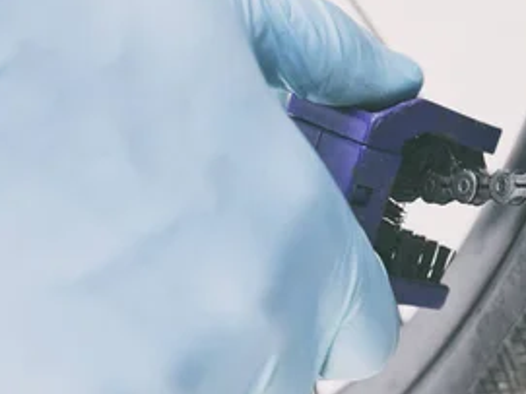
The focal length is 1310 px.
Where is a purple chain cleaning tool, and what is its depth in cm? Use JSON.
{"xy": [398, 177], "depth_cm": 41.6}
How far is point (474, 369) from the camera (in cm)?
44.8
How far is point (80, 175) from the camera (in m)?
0.352
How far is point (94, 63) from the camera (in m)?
0.354
